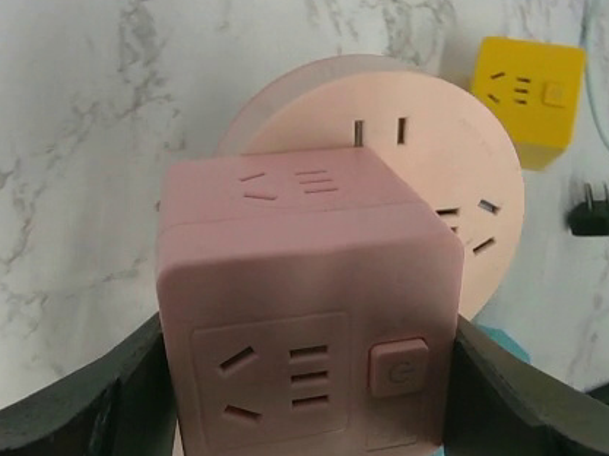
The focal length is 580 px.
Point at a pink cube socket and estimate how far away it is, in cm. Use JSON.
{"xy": [308, 272], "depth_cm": 10.5}
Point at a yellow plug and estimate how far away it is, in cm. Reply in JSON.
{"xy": [526, 82], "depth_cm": 32.1}
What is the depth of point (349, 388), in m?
0.118
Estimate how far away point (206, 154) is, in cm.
28.9
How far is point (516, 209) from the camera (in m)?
0.183
